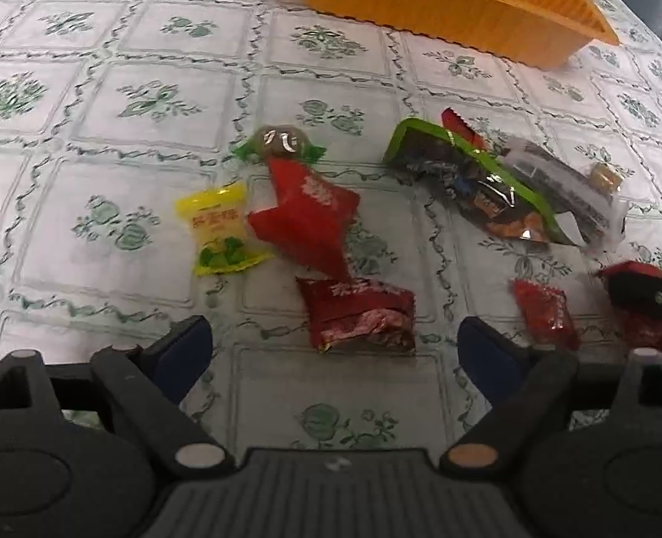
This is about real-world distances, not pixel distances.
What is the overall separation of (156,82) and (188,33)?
60mm

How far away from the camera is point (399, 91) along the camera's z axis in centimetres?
28.4

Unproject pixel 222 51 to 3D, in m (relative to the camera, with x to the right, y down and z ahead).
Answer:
(-0.072, -0.140, 0.274)

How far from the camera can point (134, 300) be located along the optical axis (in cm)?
17.8

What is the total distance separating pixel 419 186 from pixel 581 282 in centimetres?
10.4

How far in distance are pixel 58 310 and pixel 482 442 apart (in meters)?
0.17

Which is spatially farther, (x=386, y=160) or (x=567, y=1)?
(x=567, y=1)

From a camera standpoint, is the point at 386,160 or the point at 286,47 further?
the point at 286,47

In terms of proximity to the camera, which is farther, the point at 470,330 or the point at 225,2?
the point at 225,2

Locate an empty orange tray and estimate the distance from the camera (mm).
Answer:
[568,2], 340 mm

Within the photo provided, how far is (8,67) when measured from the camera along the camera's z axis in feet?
0.77

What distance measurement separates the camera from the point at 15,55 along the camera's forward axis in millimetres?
241

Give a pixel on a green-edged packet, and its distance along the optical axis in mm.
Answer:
(475, 182), 216 mm

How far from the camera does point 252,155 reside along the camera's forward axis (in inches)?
8.87

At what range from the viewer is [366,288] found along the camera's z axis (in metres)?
0.19

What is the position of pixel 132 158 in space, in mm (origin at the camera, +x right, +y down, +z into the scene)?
(-101, -54, 216)

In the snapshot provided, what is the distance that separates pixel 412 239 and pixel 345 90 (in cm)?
11.4

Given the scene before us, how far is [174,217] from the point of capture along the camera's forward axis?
0.665 ft

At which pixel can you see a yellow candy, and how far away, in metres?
(219, 227), 0.192 metres

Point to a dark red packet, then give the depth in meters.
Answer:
[359, 315], 0.180 meters

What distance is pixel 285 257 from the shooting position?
0.665 ft
